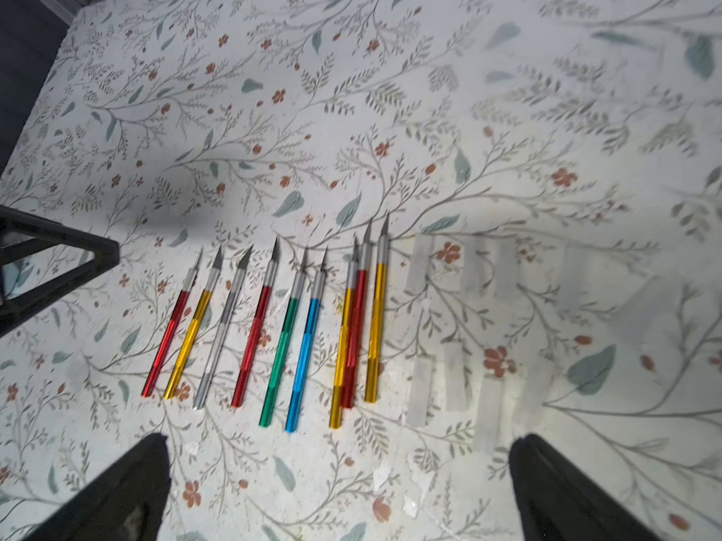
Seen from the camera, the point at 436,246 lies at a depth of 0.267 m.
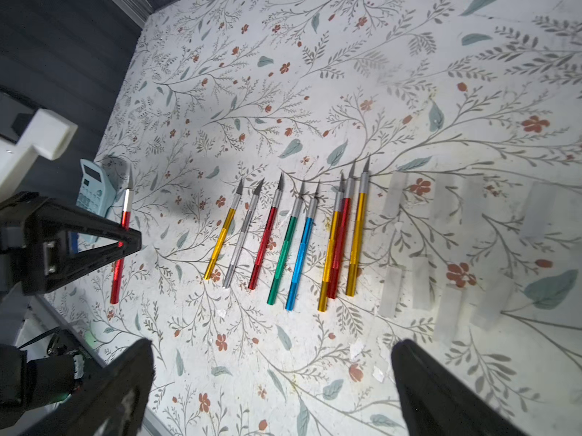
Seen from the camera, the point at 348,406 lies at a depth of 0.215 m.
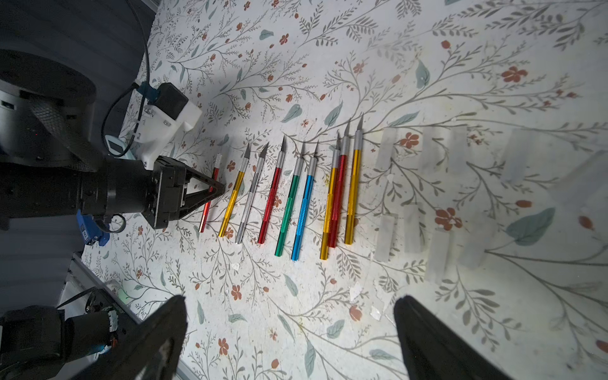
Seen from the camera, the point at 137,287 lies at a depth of 0.388 m.
